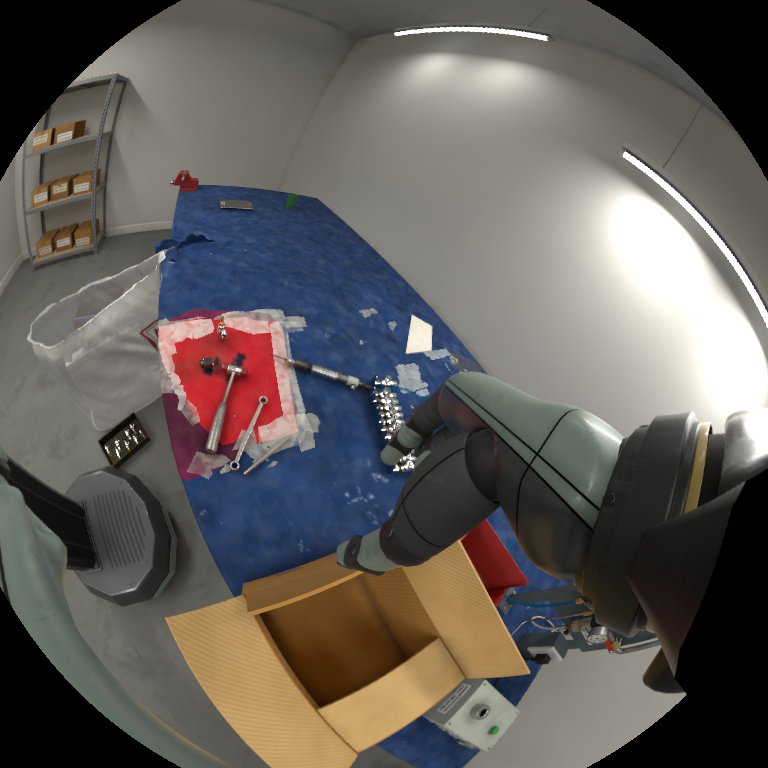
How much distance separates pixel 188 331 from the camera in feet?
1.808

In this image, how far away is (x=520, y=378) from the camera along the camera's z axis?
1.098 meters

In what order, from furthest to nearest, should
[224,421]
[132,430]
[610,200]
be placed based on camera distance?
1. [132,430]
2. [610,200]
3. [224,421]

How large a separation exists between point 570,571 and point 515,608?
0.807 m

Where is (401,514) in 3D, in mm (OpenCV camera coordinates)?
(7, 54, 99)

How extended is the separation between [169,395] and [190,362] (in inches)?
4.09

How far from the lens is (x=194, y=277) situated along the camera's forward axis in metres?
0.674

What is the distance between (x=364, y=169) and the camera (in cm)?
146.1

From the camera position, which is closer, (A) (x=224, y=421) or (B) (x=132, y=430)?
(A) (x=224, y=421)

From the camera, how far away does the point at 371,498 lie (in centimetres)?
54.8

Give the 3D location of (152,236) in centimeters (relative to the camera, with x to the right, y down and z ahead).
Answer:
(-252.4, -160.8, 172.0)

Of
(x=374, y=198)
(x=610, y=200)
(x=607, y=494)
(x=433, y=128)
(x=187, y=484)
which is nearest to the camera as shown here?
(x=607, y=494)

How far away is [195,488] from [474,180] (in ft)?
5.221

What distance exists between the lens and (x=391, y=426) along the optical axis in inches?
26.77

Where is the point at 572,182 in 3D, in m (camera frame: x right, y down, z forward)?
(0.805, -0.861, 0.669)

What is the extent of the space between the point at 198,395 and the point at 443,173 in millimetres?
1521

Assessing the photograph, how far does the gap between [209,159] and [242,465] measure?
10.501 ft

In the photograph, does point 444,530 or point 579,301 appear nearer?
point 444,530

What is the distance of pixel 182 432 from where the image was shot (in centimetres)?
41.8

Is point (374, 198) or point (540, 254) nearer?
point (540, 254)

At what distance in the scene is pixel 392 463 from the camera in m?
0.222

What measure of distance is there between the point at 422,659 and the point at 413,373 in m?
0.807

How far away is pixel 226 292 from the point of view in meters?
0.707
